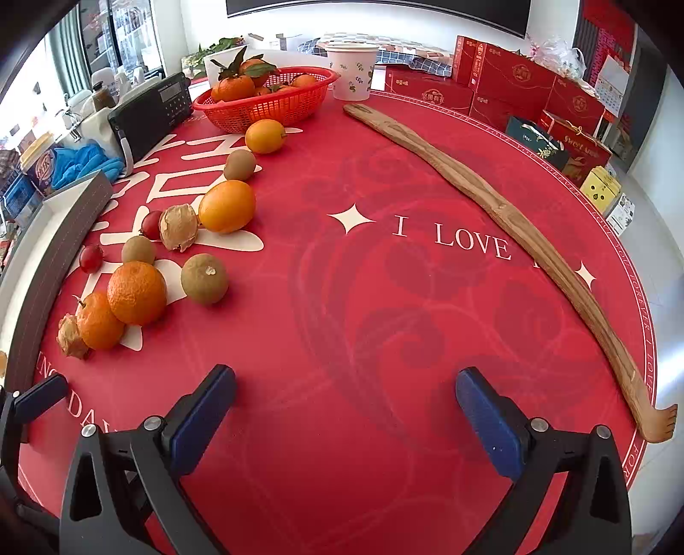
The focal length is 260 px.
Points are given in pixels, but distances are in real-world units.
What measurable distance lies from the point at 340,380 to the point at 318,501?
0.187ft

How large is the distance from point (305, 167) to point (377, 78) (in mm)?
1353

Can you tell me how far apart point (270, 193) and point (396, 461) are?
18.4cm

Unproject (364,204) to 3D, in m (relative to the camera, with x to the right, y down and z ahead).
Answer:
(0.014, -0.059, 0.171)

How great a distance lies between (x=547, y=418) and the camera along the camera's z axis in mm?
96

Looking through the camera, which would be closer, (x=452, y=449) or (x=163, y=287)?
(x=452, y=449)

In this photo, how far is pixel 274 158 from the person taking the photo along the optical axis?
0.676 feet

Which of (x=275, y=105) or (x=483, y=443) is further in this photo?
(x=275, y=105)

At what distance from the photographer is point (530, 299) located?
13.3 centimetres

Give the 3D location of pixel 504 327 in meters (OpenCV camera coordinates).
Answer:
(0.087, 0.019, 0.125)

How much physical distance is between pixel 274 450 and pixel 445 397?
0.262 ft

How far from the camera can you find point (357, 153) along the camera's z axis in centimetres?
20.8

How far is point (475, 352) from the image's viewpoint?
0.12 m

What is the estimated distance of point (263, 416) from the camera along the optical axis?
103 millimetres

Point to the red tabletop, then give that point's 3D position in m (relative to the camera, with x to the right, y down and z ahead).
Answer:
[384,341], at (0.019, 0.023, 0.122)

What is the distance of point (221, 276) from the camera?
0.12m

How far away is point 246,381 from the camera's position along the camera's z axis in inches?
4.39
